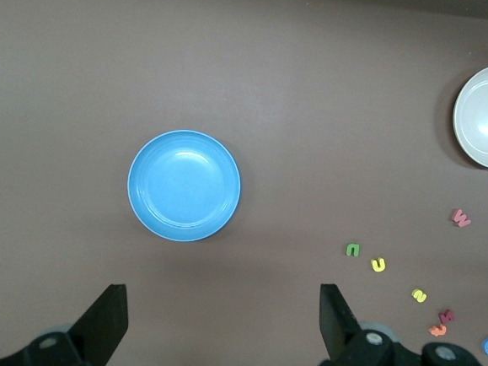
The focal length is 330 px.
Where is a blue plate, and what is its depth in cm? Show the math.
Position in the image: (184, 175)
Endpoints: (127, 185), (239, 185)
Apparent size = 239 - 127 = 112 px
Actual size ≈ 19.9 cm
Distance = focal length * actual size / apparent size = 330 * 19.9 / 112 = 58.6 cm
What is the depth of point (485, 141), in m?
0.621
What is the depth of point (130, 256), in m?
0.602
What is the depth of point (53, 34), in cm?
57.5
